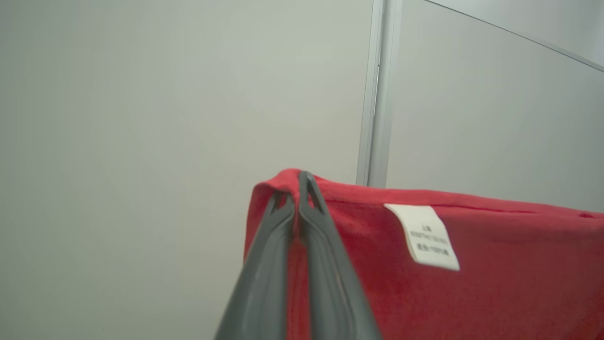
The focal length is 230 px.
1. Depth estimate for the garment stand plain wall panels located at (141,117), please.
40.1cm
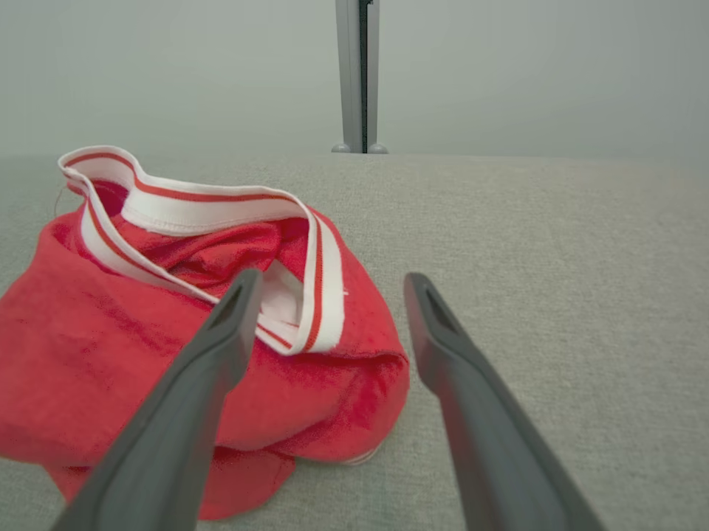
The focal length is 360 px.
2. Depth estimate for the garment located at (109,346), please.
12.2cm
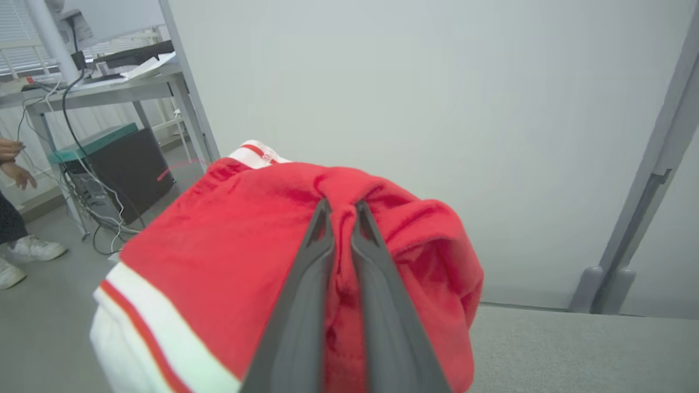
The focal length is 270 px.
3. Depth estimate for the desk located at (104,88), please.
94.8cm
